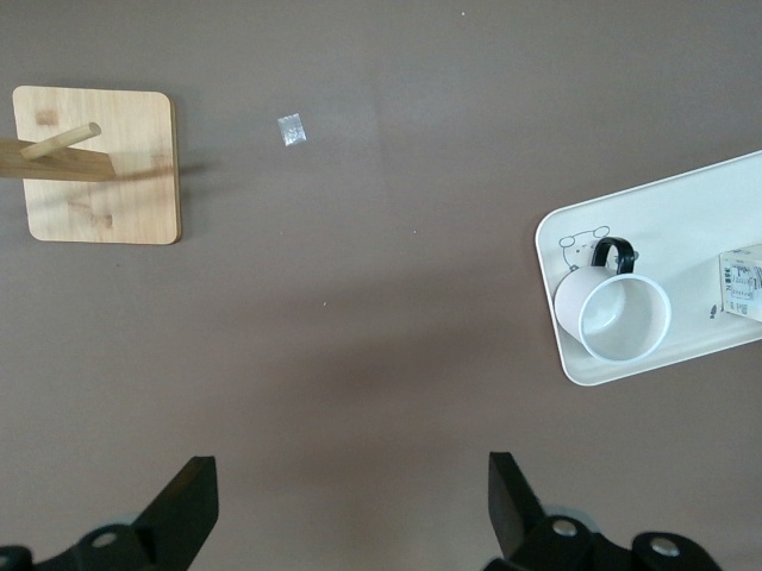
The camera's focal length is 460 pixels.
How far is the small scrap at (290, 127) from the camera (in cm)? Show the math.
Actual size ≈ 3.1 cm
Edges: (287, 115), (296, 143)
Size in pixels = sqrt((296 - 287)^2 + (143 - 115)^2) = 29 px
Distance from the camera = focal length * actual size / size in pixels = 460 * 3.1 / 29 = 49.2 cm
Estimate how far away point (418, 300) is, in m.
0.535
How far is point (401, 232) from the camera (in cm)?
51.9
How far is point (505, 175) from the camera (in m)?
0.508
